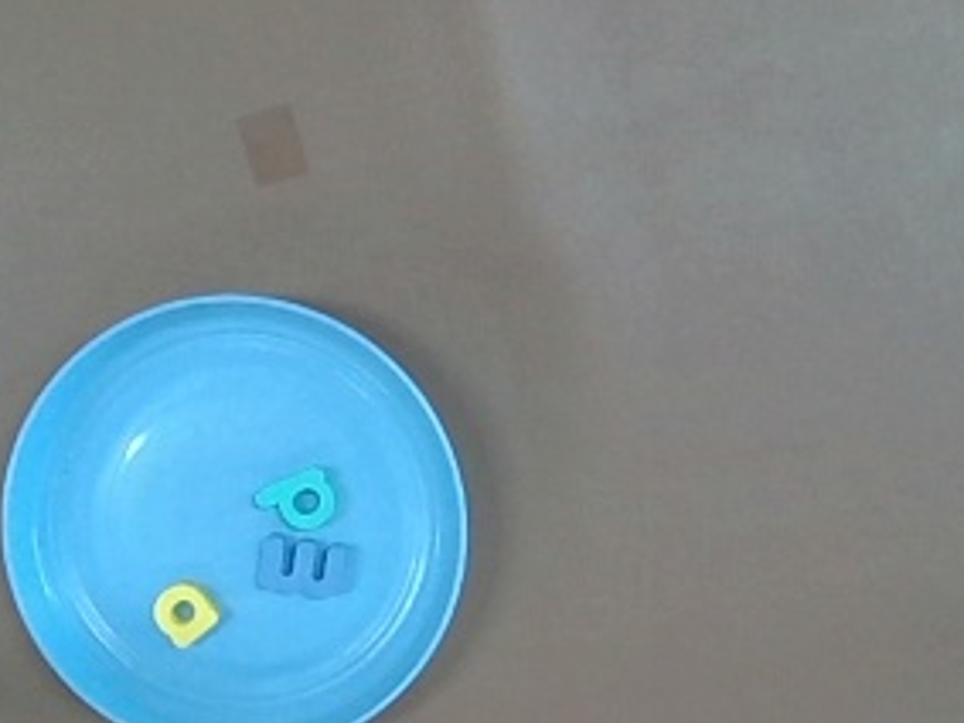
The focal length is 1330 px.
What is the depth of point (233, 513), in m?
0.577
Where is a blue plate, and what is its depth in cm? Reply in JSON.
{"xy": [209, 404], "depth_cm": 57.0}
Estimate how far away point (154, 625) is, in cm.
58.1
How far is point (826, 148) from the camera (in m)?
0.559
